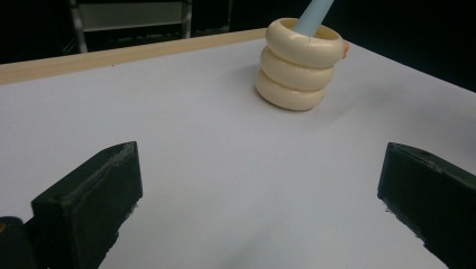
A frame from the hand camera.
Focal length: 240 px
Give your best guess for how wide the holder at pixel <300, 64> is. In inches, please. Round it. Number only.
4
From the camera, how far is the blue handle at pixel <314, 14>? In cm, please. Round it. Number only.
30
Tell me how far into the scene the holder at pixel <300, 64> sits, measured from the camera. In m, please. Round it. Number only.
0.30
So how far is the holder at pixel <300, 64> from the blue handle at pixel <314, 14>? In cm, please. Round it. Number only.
7
